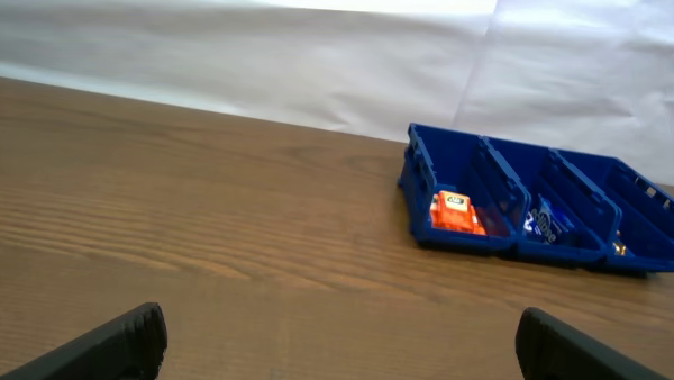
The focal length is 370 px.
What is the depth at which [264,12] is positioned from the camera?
1.689 ft

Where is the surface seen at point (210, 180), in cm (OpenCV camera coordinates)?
(-15.0, -1.1, 43.0)

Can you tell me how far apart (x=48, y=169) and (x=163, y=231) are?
6.74 inches

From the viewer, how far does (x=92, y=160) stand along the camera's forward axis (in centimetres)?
42.5

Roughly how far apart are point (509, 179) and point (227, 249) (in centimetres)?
29.7

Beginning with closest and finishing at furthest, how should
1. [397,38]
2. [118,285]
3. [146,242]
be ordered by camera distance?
[118,285] → [146,242] → [397,38]

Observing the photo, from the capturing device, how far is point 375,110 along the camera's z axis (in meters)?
0.585

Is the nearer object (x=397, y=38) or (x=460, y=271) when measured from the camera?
(x=460, y=271)

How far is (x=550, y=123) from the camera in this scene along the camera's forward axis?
1.945ft

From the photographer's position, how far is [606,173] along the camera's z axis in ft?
1.619

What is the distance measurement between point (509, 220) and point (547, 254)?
54mm

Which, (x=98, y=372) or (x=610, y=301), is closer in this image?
(x=98, y=372)

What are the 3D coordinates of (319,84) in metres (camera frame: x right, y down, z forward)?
(-0.027, -0.163, 0.567)

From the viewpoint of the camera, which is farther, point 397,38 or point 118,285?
point 397,38

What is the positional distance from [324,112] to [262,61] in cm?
12.2

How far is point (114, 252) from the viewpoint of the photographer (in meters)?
0.312

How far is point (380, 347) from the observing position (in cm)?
27.9

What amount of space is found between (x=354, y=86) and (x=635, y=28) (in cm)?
40.4

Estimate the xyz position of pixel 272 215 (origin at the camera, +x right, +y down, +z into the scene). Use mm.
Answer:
(-70, 27, 395)

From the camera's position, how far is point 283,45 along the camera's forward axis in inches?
21.18

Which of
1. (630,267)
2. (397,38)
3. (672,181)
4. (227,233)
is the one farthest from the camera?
(672,181)

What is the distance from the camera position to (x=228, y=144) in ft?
1.675

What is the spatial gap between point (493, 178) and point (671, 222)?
0.197 metres
